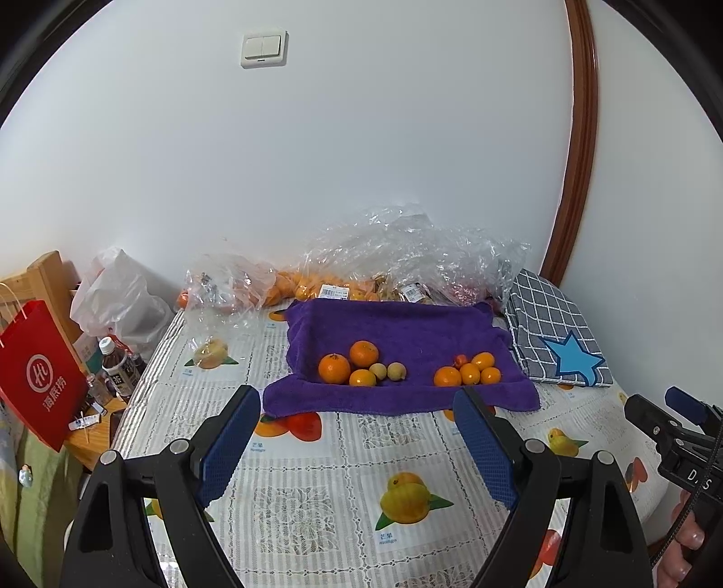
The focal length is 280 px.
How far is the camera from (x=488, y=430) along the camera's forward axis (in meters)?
0.079

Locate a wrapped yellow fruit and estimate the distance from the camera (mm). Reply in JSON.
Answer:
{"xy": [210, 353], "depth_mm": 393}

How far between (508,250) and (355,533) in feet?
2.008

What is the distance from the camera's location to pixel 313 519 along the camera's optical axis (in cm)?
21.5

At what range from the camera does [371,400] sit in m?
0.332

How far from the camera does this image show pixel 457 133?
1.636ft

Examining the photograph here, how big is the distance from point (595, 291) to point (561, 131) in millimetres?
454

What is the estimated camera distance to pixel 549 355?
433 mm

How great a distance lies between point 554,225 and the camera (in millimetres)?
644

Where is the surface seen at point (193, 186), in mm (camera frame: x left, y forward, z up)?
(361, 485, 276)

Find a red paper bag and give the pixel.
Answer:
(38, 380)

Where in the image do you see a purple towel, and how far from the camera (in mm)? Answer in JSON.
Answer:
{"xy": [398, 335], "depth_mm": 482}

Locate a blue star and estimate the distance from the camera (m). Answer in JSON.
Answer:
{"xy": [574, 359], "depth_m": 0.418}

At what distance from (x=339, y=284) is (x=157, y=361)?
37.4 cm

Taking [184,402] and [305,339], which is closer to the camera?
[184,402]

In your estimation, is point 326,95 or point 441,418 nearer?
point 441,418

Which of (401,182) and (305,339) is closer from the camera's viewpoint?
(305,339)

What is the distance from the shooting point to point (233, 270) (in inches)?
18.21

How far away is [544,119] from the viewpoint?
1.535 ft

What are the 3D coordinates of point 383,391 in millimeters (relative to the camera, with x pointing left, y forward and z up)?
(-31, 331, -97)

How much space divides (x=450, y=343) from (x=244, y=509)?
41.0cm
